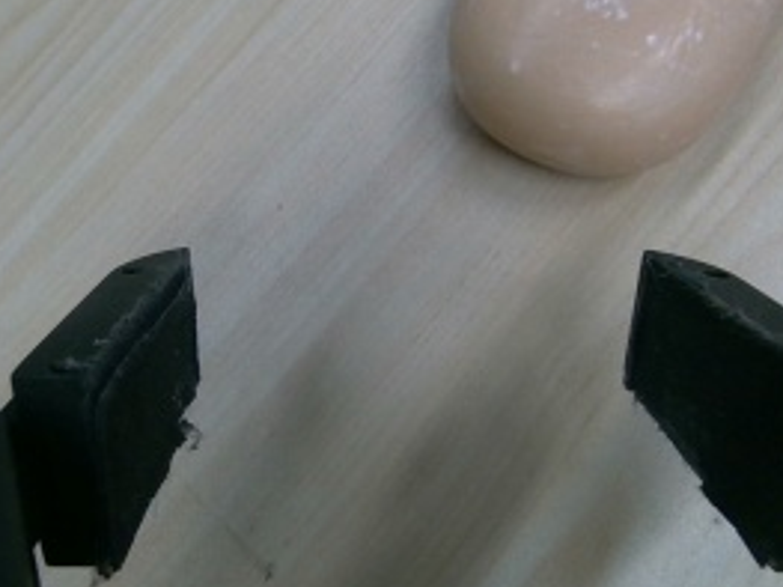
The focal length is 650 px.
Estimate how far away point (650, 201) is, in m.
0.13
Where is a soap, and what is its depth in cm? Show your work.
Pixel: (626, 19)
Opposite edges: (451, 35), (763, 35)
Apparent span = 763 − 451 = 312 px
Physical span ≈ 5.7 cm
Depth = focal length × physical span ÷ apparent span = 650 × 5.7 ÷ 312 = 11.9 cm
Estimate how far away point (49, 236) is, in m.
0.15
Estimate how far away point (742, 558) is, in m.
0.12
